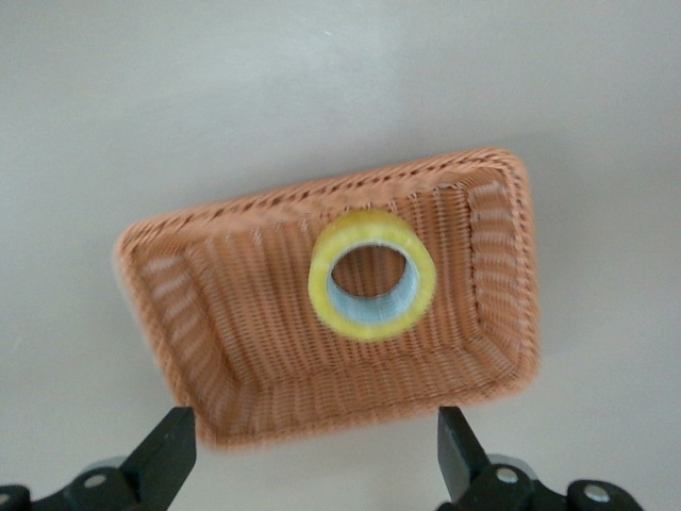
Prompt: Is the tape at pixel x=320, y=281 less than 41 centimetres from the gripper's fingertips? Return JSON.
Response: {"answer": true}

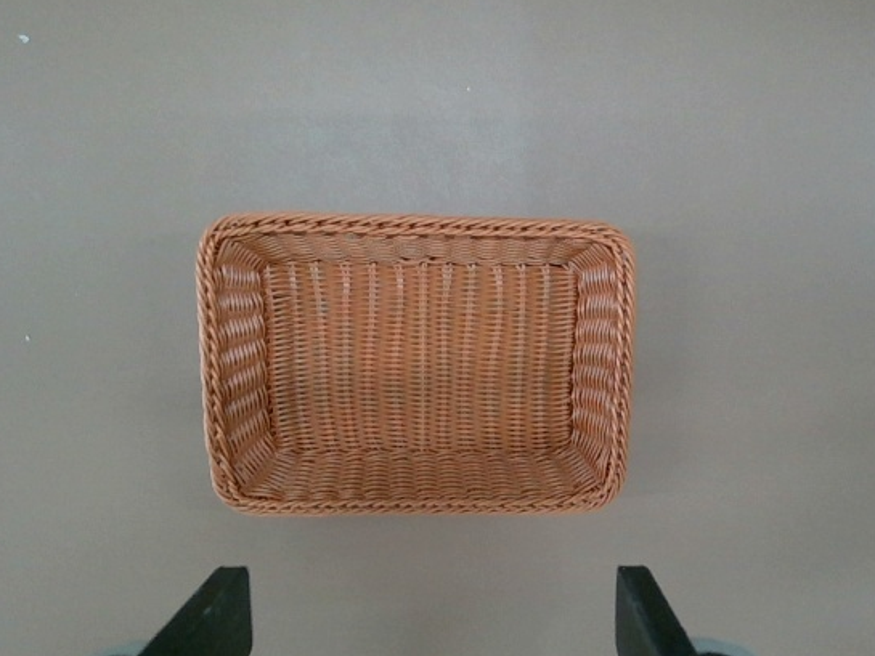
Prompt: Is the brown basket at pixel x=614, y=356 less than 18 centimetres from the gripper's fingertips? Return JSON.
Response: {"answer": false}

